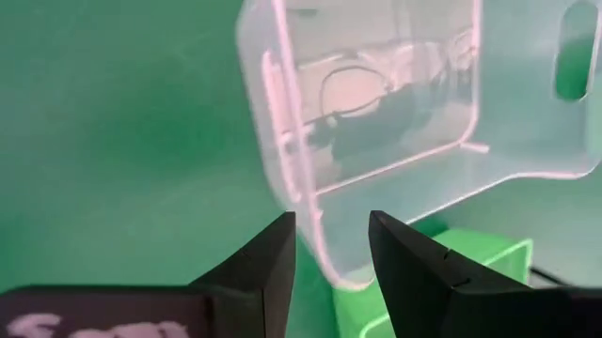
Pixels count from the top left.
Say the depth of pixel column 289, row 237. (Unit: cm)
8.4

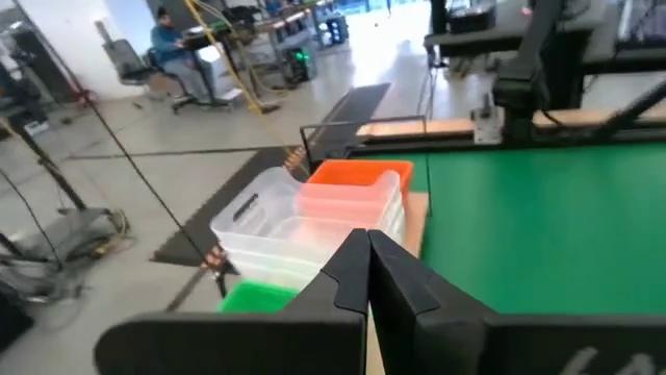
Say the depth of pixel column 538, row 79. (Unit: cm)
63.1

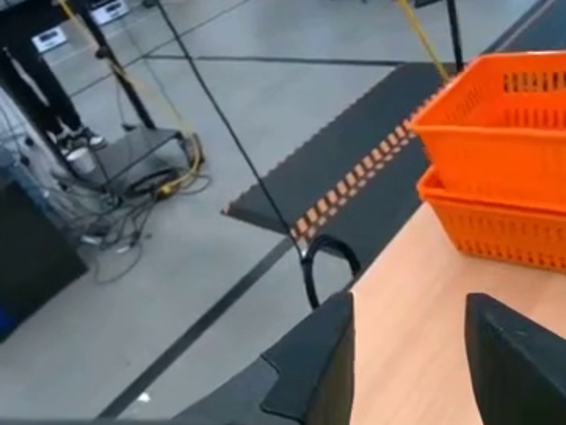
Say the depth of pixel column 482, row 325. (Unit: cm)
8.7

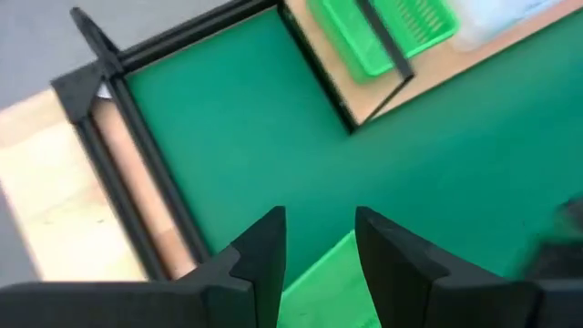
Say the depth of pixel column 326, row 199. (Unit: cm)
37.9

